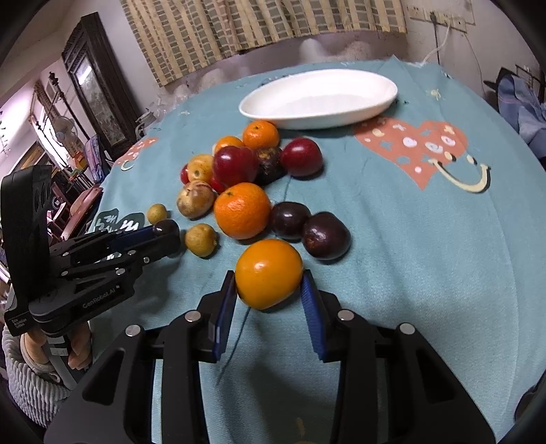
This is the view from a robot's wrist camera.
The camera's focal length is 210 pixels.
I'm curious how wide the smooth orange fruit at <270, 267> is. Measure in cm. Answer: 3.8 cm
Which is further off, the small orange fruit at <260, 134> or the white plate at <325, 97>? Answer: the white plate
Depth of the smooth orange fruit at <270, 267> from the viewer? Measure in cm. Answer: 10.4 cm
